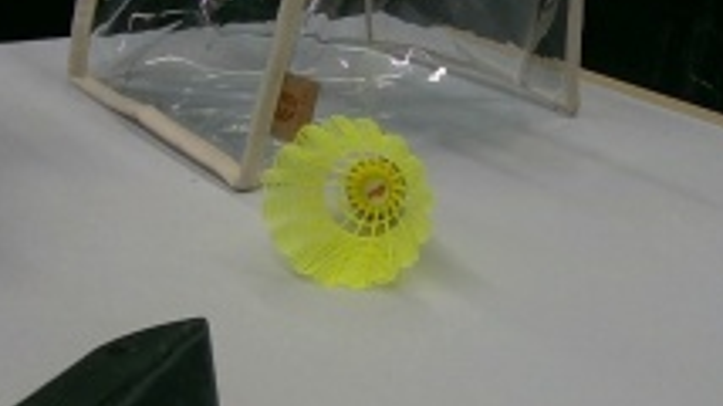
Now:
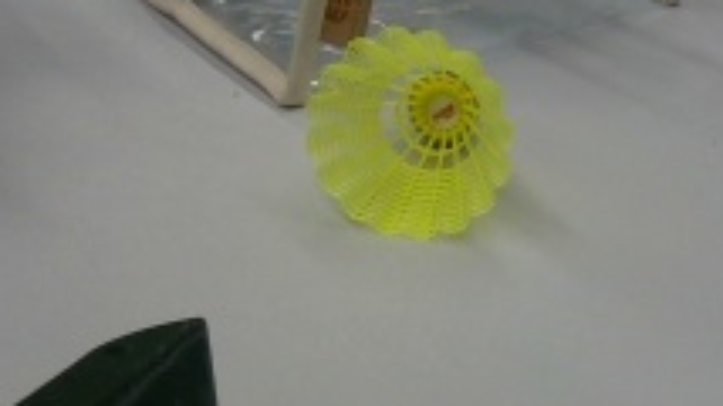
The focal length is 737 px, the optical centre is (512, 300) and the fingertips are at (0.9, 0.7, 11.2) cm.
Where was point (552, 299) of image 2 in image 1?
[470, 333]
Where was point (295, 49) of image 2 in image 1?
[248, 142]
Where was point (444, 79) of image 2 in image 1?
[376, 163]
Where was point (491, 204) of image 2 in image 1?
[416, 258]
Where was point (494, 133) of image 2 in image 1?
[418, 200]
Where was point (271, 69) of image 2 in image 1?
[226, 159]
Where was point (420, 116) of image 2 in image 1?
[356, 195]
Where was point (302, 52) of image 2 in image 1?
[254, 144]
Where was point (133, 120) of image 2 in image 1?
[103, 200]
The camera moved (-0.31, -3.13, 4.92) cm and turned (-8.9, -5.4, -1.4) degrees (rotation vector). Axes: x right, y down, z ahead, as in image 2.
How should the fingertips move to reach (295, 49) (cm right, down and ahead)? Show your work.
Same point in image 1: (248, 142)
Lens distortion: small
With the camera's turn undone = (248, 142) rotated by (8.9, 5.4, 1.4) degrees = (319, 18)
Shift in y = 18 - 49 = -31 px
Pixels from centre = 18 - 300 = -282 px
Depth = (focal length × move down - pixels from centre × move ahead) / shift = (737 × (-3.13) - (-282) × 4.92) / (-31) = (-2306.81 - (-1387.44)) / (-31) = -919.37 / (-31) = 29.7 cm
Right of the camera = (x - centre x) × depth / focal length = (295 - 512) × 29.7 / 737 = -8.7 cm
Down from the camera = (y - centre y) × depth / focal length = (49 - 300) × 29.7 / 737 = -10.1 cm
From the fingertips = (right, down, depth) - fingertips = (-8.7, -10.1, 29.7) - (0.9, 0.7, 11.2) = (-9.6, -10.8, 18.5) cm
Between the fingers? no
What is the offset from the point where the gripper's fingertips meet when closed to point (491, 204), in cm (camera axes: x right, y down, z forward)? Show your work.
Same point in image 1: (416, 258)
Lens distortion: small
With the camera's turn undone = (416, 258) rotated by (8.9, 5.4, 1.4) degrees = (487, 140)
Shift in y = 140 - 204 = -64 px
Pixels from centre = 140 - 300 = -160 px
Depth = (focal length × move down - pixels from centre × move ahead) / shift = (737 × (-3.13) - (-160) × 4.92) / (-64) = (-2306.81 - (-787.2)) / (-64) = -1519.61 / (-64) = 23.7 cm
Right of the camera = (x - centre x) × depth / focal length = (491 - 512) × 23.7 / 737 = -0.7 cm
Down from the camera = (y - centre y) × depth / focal length = (204 - 300) × 23.7 / 737 = -3.1 cm
From the fingertips = (right, down, depth) - fingertips = (-0.7, -3.1, 23.7) - (0.9, 0.7, 11.2) = (-1.6, -3.8, 12.5) cm
Between the fingers? no
